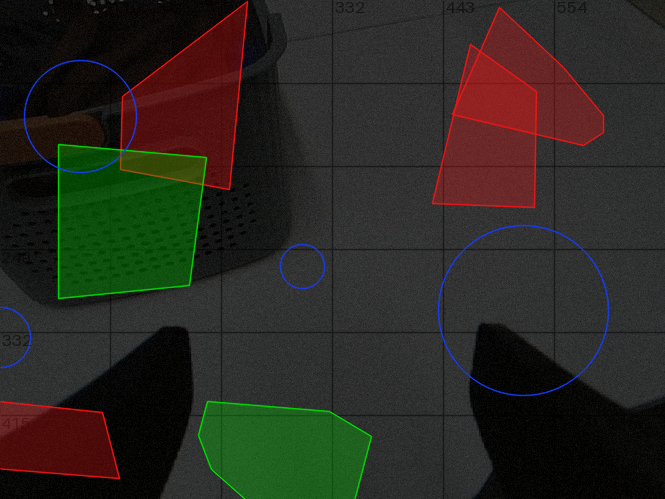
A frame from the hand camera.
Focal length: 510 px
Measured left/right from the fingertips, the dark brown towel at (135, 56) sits 17.7 cm to the left.
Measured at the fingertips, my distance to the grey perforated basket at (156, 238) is 29.8 cm.
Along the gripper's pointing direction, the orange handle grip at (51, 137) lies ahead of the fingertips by 19.3 cm.
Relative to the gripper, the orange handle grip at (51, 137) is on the left.
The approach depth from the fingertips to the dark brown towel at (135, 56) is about 41.0 cm.
